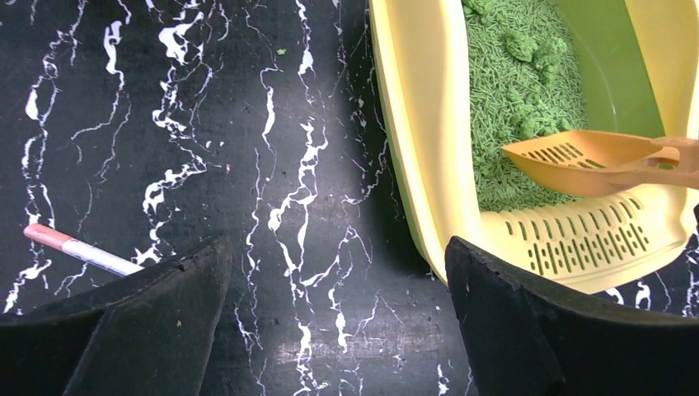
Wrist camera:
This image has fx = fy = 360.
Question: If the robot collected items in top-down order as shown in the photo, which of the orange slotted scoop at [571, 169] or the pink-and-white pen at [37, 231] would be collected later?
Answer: The pink-and-white pen

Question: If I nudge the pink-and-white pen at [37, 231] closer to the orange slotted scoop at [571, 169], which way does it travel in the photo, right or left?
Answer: Right

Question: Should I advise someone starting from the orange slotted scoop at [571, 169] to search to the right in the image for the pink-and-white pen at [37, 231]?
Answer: No

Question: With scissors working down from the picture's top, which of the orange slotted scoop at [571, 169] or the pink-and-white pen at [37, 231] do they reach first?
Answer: The orange slotted scoop

